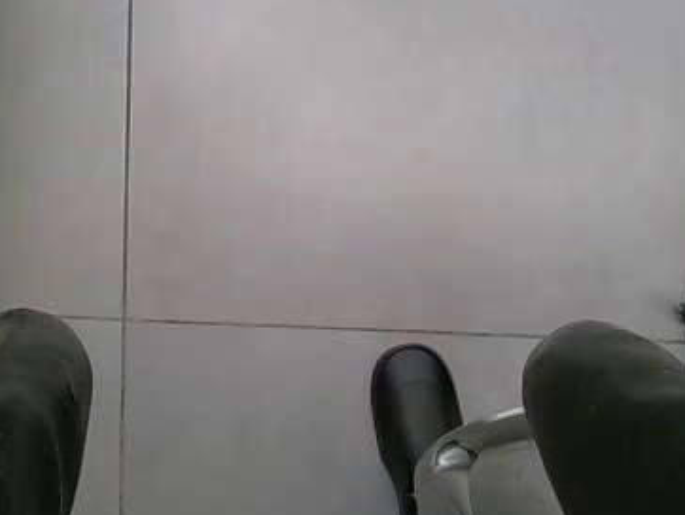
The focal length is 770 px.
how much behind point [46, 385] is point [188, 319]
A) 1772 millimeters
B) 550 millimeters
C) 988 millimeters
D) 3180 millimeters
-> B
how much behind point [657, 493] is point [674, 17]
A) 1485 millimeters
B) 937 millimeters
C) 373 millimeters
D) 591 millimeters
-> D
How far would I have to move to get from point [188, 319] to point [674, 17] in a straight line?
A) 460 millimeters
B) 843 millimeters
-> A
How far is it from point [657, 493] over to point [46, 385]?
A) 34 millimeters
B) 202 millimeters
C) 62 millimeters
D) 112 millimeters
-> C
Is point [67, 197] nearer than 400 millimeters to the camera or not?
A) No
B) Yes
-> A
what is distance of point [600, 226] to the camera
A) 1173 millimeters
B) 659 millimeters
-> B
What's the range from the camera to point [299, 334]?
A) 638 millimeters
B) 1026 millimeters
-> A
